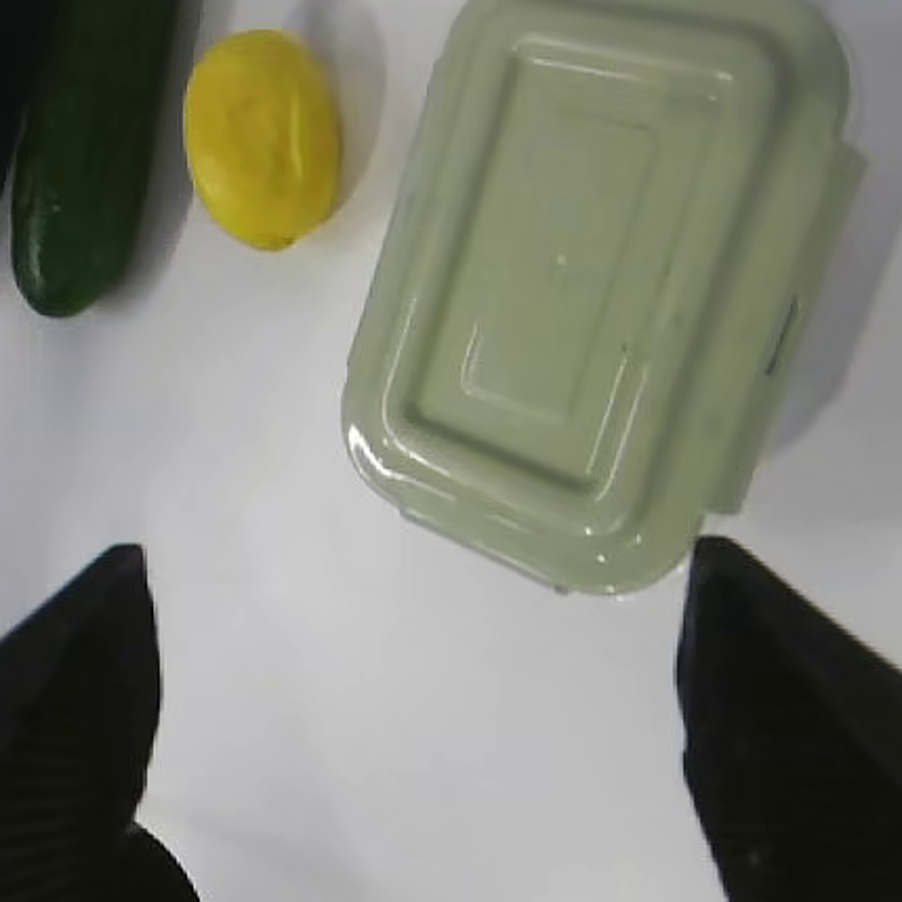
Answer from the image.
Prompt: From the camera, how far is the dark green cucumber?
A) 36.4 cm
B) 51.8 cm
Response: A)

Prompt: What is the real-world size of the lemon at its longest?
A) 3.1 cm
B) 6.8 cm
C) 14.6 cm
Response: B)

Prompt: Jaw opening for the lemon?
A) 4.8 cm
B) 1.0 cm
C) 1.7 cm
D) 2.9 cm
Response: A)

Prompt: Give an estimate of the distance between the dark green cucumber at x=87, y=148 and the lemon at x=259, y=112.
A) 3.8 cm
B) 5.5 cm
C) 8.1 cm
Response: C)

